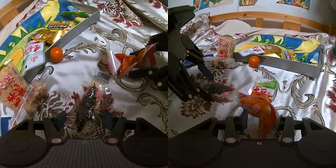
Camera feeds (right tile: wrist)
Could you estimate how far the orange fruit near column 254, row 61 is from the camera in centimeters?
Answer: 25.8
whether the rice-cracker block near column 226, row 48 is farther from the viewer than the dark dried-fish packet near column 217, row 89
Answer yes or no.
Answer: Yes
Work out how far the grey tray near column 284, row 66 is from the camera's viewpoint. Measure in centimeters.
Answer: 24.5
